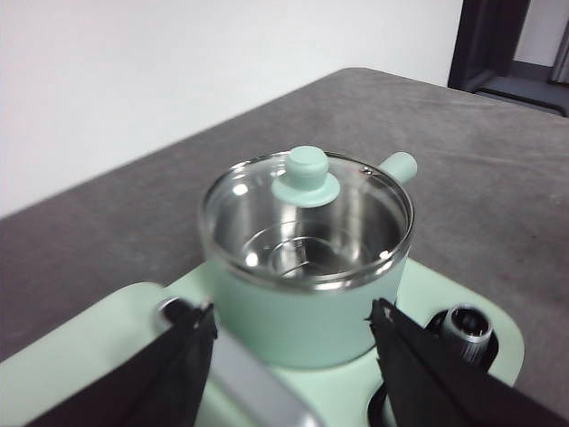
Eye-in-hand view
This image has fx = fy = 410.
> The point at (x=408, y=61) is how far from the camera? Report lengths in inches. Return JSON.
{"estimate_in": 47.2}
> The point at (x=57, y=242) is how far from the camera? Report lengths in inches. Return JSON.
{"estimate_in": 19.9}
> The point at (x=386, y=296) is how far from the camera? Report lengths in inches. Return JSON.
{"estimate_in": 11.0}
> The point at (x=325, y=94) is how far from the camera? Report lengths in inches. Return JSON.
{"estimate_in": 33.6}
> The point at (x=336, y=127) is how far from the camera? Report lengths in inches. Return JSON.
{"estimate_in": 28.9}
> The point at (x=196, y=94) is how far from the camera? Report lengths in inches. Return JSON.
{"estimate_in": 27.6}
